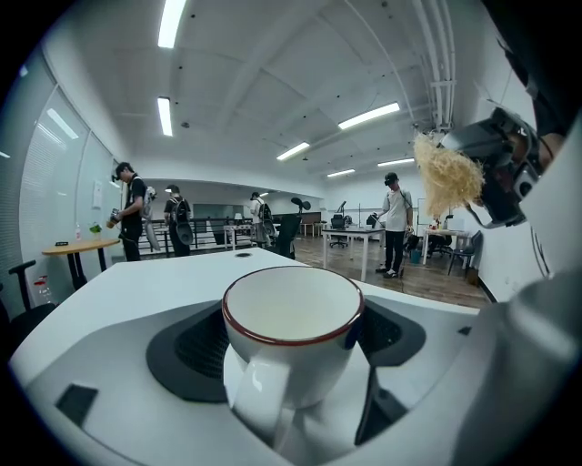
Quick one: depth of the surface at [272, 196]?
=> Around 6844 mm.
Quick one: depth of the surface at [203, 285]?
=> Around 272 mm.
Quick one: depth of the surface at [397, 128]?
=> Around 2746 mm.
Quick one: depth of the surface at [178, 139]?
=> Around 2957 mm.
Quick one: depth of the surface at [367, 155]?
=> Around 4473 mm.
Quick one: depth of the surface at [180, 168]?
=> Around 3219 mm.
